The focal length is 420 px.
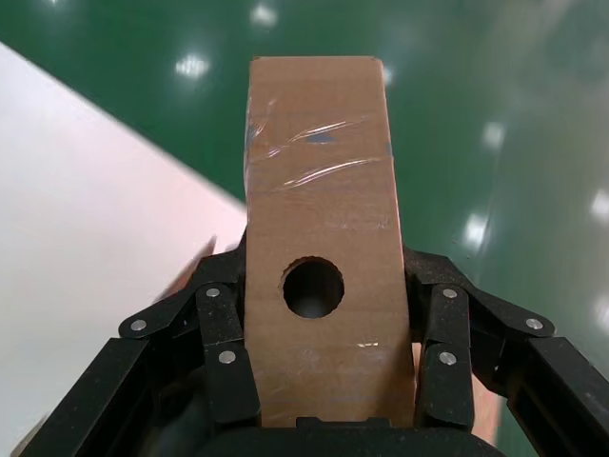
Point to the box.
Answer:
(322, 171)

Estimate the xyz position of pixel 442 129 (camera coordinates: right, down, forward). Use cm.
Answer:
(29.6, -21.3, 89.6)

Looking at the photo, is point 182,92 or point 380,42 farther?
point 380,42

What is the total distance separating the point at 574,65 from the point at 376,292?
52.54 inches

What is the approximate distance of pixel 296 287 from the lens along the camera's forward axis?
0.443ft

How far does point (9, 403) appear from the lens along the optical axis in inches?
18.66

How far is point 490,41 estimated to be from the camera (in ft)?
3.626

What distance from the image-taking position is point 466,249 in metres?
0.754

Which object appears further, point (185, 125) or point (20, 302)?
point (185, 125)

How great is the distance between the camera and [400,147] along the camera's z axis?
0.841m

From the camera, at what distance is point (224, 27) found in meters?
0.889

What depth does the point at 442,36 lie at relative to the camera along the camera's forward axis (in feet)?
3.490

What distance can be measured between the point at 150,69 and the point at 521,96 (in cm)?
85.6

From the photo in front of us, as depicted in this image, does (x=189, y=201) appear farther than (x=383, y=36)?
No

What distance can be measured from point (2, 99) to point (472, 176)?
2.841 ft

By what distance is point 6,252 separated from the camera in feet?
1.821

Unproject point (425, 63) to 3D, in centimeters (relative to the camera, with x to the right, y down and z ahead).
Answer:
(28.8, -39.2, 99.4)

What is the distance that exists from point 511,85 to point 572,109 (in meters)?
0.169
